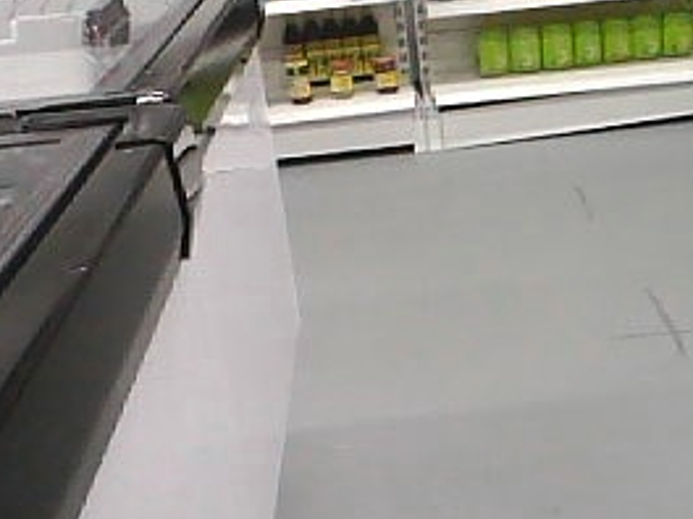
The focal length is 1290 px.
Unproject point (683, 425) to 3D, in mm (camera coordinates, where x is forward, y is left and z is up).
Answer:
(2150, -571, -284)

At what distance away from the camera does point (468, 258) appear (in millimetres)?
3057

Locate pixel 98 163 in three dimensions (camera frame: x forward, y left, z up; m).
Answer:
(0.863, 0.158, 0.061)

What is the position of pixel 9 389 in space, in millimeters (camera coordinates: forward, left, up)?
(509, 127, -50)

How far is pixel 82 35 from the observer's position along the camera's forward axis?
1325 mm

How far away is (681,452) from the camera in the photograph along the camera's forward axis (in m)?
2.063

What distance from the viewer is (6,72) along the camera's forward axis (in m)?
1.335

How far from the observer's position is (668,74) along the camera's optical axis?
12.997ft

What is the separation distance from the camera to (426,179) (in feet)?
12.231

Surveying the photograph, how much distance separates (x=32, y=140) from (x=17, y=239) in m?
0.240

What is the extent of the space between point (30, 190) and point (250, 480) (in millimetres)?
546

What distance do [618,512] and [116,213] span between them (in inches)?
53.83

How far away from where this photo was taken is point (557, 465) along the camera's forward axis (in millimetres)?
2080

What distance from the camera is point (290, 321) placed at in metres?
1.743

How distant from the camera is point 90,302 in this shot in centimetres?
62.1
